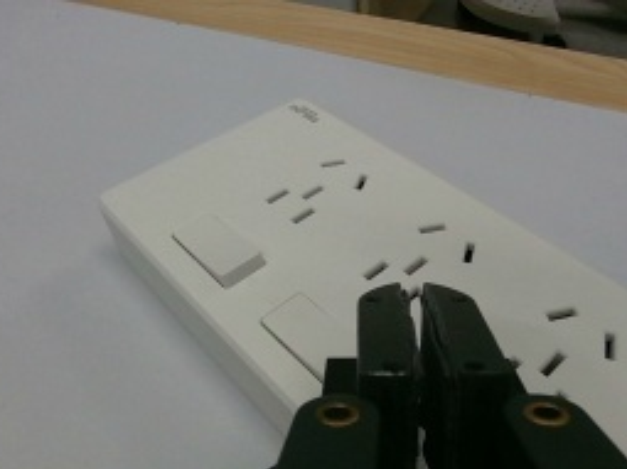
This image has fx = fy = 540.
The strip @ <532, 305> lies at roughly 13.6 cm from the camera.
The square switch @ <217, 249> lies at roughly 14.9 cm from the camera.
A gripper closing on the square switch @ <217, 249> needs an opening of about 1.4 cm.
